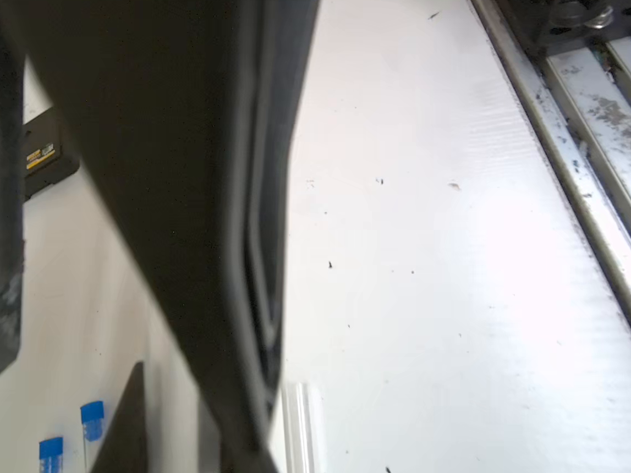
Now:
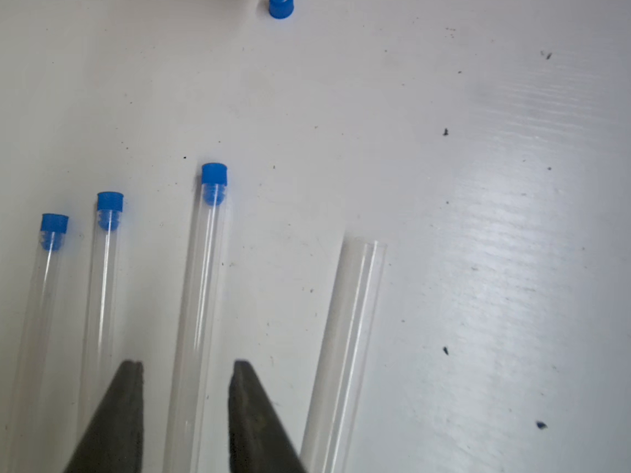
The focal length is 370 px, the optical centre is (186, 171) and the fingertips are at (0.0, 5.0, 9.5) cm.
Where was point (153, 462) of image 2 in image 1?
out of view
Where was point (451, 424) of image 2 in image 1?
out of view
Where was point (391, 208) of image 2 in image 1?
[310, 345]
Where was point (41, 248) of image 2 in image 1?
out of view
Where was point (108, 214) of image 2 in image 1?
[93, 424]
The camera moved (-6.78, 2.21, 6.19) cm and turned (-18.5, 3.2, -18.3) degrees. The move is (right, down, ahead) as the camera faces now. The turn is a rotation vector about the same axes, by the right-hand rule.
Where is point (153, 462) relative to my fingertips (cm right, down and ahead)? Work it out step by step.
In image 1: out of view, so can't triangulate
Estimated depth ≈ 18.5 cm
Right of the camera ≈ -1.7 cm
Down from the camera ≈ 13.7 cm
Offset = (right, down, depth) - fingertips = (-1.7, 13.7, 18.5) - (0.0, 5.0, 9.5) = (-1.7, 8.7, 9.0) cm
Between the fingers? no
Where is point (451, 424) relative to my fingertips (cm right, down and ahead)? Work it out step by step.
In image 1: out of view, so can't triangulate
Estimated depth ≈ 16.1 cm
Right of the camera ≈ 11.6 cm
Down from the camera ≈ 10.4 cm
Offset = (right, down, depth) - fingertips = (11.6, 10.4, 16.1) - (0.0, 5.0, 9.5) = (11.6, 5.4, 6.6) cm
Between the fingers? no
